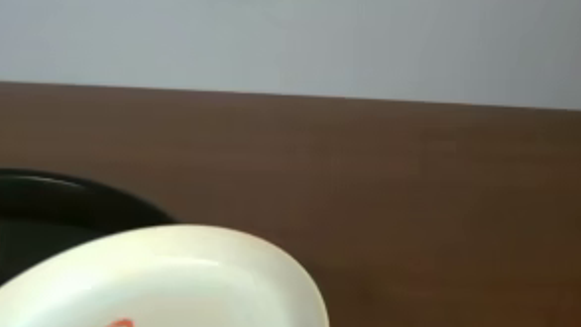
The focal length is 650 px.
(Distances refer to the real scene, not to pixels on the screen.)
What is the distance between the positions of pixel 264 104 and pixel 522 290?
31.2 cm

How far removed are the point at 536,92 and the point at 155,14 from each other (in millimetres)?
372

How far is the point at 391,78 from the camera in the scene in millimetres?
628

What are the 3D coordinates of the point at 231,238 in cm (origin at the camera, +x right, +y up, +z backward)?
(-3.2, -4.0, -34.3)

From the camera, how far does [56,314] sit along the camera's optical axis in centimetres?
32.6

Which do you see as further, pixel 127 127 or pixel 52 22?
pixel 52 22

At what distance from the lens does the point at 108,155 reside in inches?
20.31

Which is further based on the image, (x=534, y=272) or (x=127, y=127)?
(x=127, y=127)

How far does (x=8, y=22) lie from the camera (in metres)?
0.618

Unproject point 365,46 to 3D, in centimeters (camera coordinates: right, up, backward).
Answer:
(7.1, 11.1, -61.4)

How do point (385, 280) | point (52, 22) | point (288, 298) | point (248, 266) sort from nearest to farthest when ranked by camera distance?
point (288, 298) → point (248, 266) → point (385, 280) → point (52, 22)

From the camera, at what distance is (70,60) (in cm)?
63.4

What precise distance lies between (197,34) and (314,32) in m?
0.112

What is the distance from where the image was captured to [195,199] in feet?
1.515

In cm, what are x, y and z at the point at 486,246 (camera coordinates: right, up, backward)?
(12.7, -5.4, -42.1)

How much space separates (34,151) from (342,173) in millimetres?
250

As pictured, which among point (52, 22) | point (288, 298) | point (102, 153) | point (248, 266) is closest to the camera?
point (288, 298)

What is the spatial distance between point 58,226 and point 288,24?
0.967ft

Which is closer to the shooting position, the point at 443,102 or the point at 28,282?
the point at 28,282

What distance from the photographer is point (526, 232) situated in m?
0.436

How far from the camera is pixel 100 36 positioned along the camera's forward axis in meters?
0.620

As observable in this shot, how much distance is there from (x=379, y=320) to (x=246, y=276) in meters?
0.082

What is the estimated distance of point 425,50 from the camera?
61.2 centimetres
